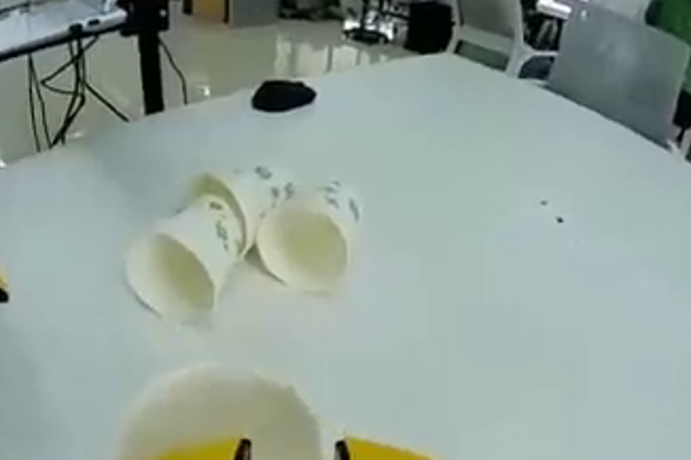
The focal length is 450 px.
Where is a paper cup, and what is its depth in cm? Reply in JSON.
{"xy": [308, 236], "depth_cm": 32.2}
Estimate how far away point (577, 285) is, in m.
0.357
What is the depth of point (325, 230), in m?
0.311
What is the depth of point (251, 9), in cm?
456.2
